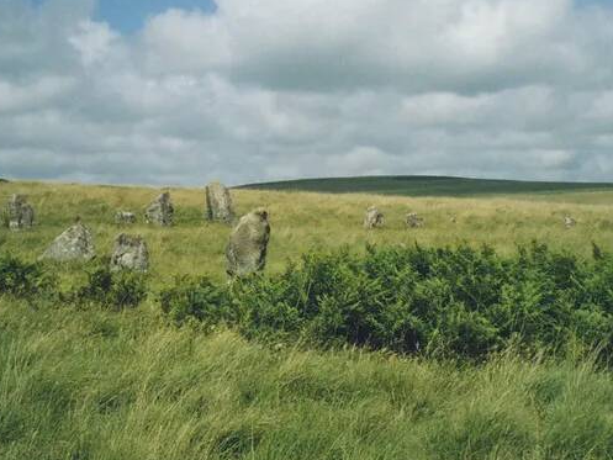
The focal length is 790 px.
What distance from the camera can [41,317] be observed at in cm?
692

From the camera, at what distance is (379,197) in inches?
1830

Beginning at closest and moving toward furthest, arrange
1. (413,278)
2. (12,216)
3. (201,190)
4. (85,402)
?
(85,402)
(413,278)
(12,216)
(201,190)

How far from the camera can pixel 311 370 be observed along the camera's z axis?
17.1ft

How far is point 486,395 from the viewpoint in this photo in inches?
178

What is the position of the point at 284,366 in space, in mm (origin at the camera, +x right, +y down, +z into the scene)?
(-140, 889, 5143)

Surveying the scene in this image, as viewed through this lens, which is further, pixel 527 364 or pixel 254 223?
pixel 254 223

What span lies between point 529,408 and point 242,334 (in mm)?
2667

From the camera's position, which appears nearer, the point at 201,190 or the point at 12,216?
the point at 12,216

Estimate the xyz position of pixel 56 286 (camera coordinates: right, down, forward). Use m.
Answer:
(-2.64, 0.61, 8.59)

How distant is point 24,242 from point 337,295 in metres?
12.9

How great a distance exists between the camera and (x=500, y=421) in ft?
13.7

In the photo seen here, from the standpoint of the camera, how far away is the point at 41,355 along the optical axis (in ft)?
17.3

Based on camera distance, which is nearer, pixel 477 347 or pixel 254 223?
pixel 477 347

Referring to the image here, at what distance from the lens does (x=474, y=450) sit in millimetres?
3953

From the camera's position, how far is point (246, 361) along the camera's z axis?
5346mm

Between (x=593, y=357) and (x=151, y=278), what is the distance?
772 cm

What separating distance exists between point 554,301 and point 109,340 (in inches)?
137

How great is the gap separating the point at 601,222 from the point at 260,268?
22212 mm

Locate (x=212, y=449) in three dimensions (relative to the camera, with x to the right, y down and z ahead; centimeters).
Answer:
(-47, 111, 400)

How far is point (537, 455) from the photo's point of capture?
3.68 meters

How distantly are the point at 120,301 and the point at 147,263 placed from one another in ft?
19.2

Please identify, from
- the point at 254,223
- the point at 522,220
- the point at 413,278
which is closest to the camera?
the point at 413,278
